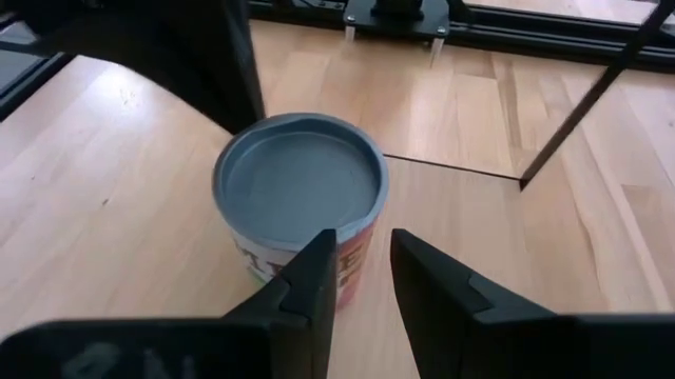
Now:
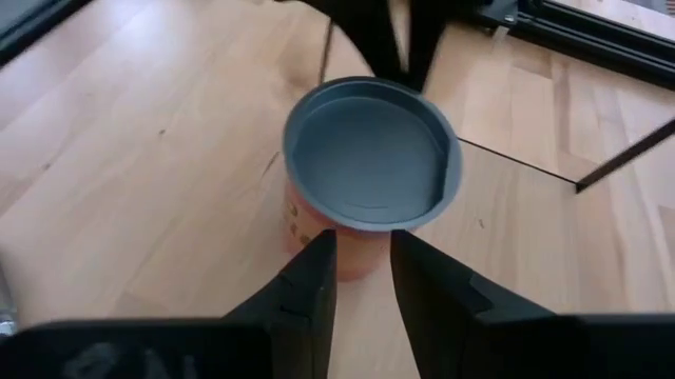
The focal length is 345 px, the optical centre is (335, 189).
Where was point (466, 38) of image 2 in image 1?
[405, 55]
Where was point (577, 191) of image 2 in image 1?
[521, 187]
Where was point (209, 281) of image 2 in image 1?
hidden
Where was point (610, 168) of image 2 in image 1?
[543, 160]
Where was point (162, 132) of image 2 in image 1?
[106, 201]
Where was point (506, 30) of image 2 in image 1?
[442, 40]
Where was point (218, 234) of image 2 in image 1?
[165, 295]
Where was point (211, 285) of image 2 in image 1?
hidden
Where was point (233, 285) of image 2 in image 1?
hidden
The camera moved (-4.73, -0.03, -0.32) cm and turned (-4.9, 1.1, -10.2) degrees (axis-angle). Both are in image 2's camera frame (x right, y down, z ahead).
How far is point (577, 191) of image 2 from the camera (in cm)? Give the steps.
In image 1: (521, 187)
Lens distortion: small
Without the rotation = (521, 187) rotated by (4.9, -1.1, 10.2) degrees = (513, 190)
Disparity in x = 513 - 577 = -64 px
Pixels from centre = 513 - 335 = 178 px
Depth = (focal length * move right - pixels from centre * move ahead) / disparity = (345 * (-4.73) - 178 * (-0.32)) / (-64) = (-1631.85 - (-56.96)) / (-64) = -1574.89 / (-64) = 24.6 cm
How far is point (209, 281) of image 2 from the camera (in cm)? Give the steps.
In image 1: hidden, so can't triangulate
Depth by eye ≈ 21.5 cm
